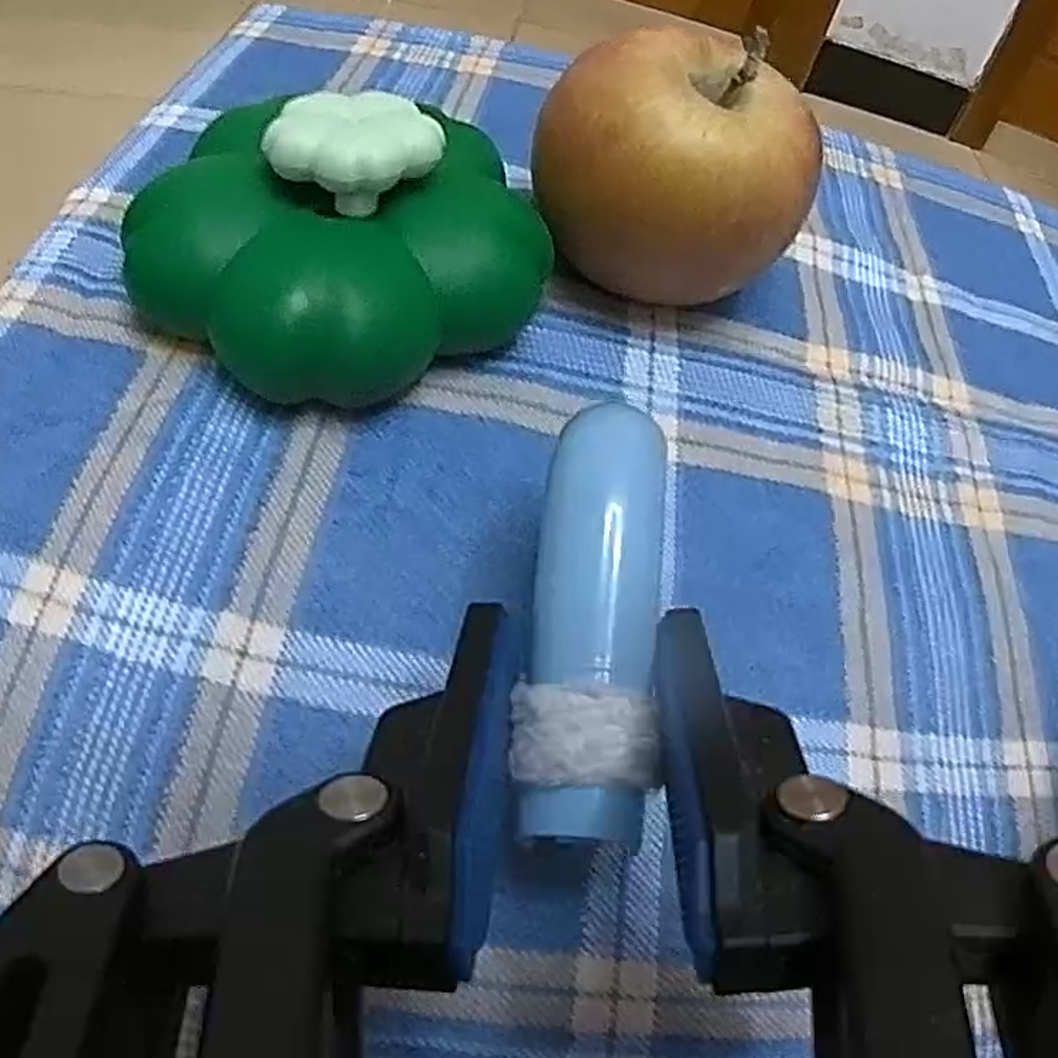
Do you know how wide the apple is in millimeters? roughly 66 millimetres
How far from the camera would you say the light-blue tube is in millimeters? roughly 121 millimetres
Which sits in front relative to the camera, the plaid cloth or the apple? the apple
